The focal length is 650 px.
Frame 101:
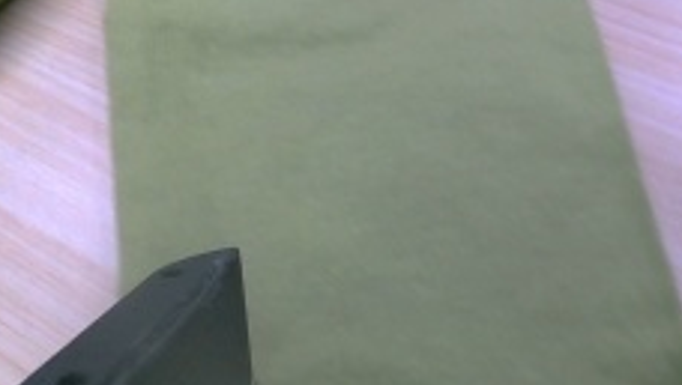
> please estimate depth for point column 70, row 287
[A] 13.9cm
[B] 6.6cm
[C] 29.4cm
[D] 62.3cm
[A]
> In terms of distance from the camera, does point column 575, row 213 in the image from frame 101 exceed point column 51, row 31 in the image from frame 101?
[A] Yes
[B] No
[B]
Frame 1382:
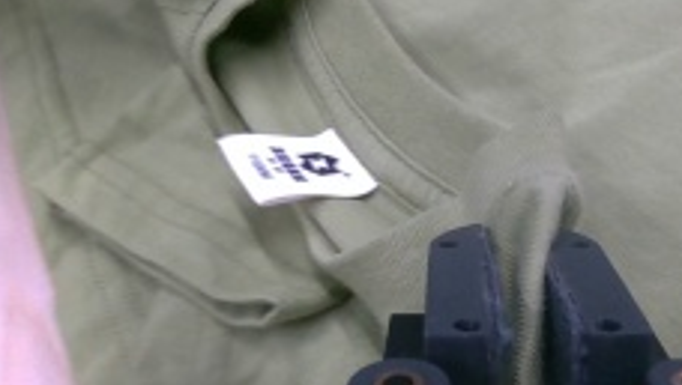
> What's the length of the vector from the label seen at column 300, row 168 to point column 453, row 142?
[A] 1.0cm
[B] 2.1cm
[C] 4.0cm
[C]
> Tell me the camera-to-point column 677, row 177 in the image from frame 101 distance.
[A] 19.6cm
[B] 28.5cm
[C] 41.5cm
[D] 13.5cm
[D]
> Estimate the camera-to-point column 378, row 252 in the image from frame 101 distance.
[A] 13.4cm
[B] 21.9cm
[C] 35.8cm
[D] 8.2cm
[A]
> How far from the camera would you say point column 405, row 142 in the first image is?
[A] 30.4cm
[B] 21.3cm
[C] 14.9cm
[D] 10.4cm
[C]
